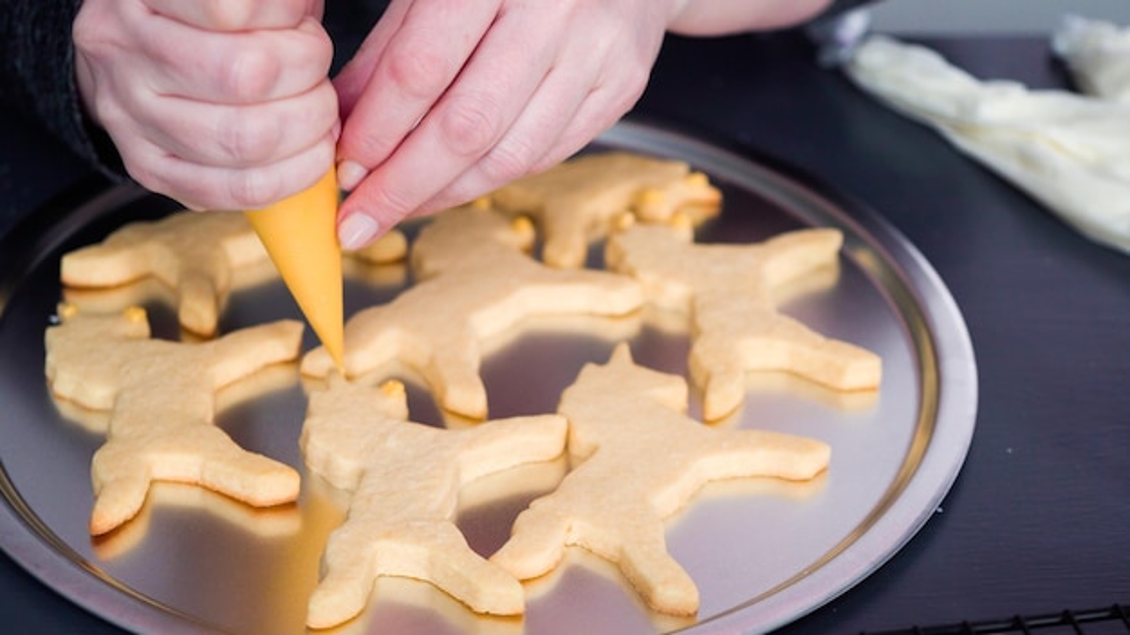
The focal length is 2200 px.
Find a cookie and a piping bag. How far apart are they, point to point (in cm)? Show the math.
Cookie: pixel (468, 303), depth: about 75.9 cm
Piping bag: pixel (309, 257), depth: about 69.7 cm
Difference across the image: about 5.0 cm
Depth difference = 75.9 - 69.7 = 6.2 cm
Straight-line distance = sqrt(difference across the image^2 + depth difference^2) = sqrt(5.0^2 + 6.2^2) = 8.0 cm
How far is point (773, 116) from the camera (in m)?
0.917
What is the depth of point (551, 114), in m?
0.704
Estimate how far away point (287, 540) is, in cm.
66.8
